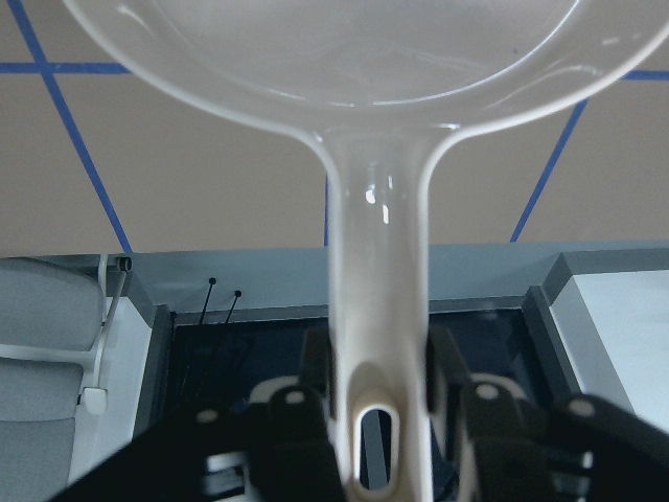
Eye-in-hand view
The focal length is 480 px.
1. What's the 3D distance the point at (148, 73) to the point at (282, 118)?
4.1 cm.
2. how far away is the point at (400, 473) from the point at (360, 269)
6.2 cm.
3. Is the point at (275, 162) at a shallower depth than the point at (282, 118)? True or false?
False.
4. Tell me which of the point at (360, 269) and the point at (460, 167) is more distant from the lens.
The point at (460, 167).
